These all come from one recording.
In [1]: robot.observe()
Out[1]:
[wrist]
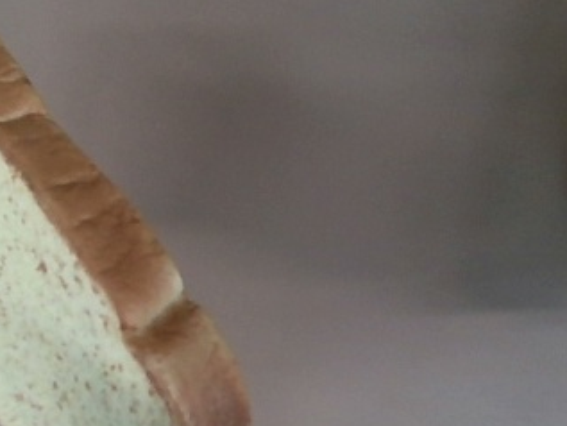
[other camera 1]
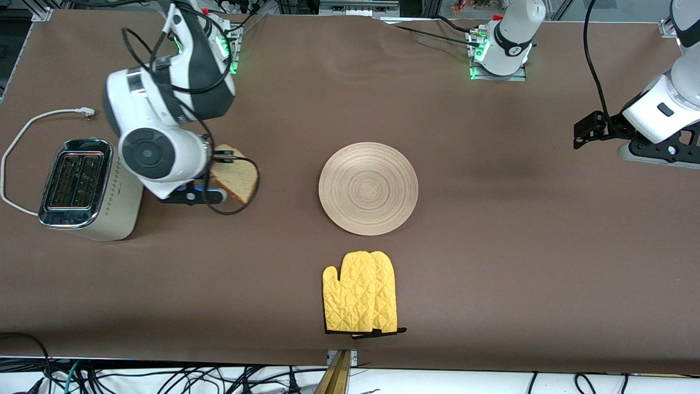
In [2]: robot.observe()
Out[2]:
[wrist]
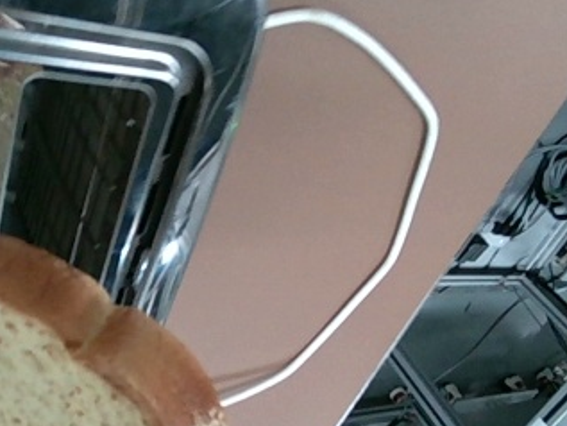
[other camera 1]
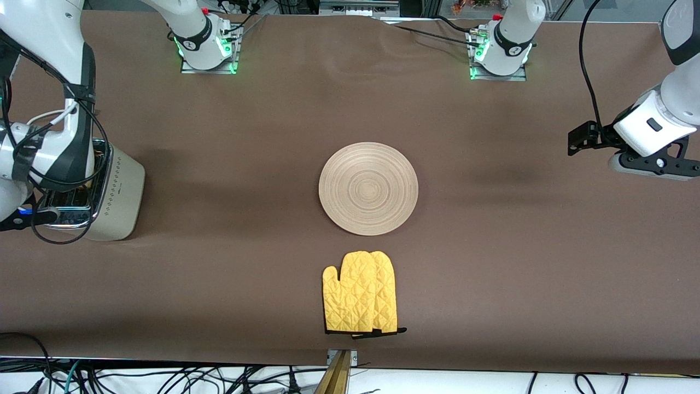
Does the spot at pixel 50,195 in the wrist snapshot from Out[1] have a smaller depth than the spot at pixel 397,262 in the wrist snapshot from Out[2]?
yes
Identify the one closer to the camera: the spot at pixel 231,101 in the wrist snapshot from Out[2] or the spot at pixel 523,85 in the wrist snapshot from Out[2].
the spot at pixel 231,101 in the wrist snapshot from Out[2]
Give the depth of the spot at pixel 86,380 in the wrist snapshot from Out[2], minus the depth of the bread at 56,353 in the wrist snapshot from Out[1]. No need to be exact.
-1 inch
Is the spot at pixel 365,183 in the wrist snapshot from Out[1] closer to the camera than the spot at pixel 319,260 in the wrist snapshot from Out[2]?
yes
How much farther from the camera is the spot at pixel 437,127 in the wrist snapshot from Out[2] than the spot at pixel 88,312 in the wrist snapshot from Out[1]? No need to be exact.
16 inches
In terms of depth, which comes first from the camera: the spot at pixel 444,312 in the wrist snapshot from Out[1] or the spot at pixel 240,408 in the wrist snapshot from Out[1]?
the spot at pixel 240,408 in the wrist snapshot from Out[1]
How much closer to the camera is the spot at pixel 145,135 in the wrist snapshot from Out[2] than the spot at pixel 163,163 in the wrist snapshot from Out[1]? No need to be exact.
8 inches
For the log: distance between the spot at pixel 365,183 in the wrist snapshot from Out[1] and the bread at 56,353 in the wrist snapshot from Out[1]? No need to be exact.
12 inches
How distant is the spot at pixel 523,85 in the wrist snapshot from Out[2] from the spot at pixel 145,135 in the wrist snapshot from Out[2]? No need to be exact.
17 inches
